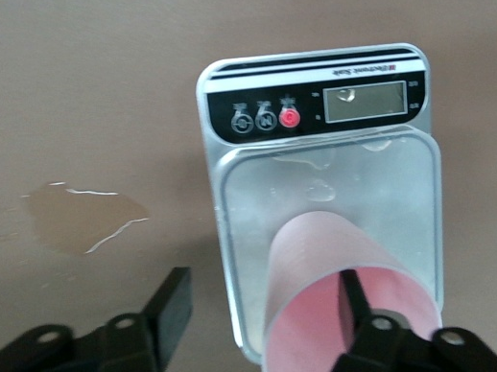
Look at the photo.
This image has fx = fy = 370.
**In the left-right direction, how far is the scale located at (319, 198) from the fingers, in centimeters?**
2.9 centimeters right

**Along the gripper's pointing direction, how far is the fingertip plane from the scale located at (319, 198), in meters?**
0.065 meters

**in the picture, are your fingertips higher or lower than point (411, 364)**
higher

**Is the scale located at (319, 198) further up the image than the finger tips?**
yes

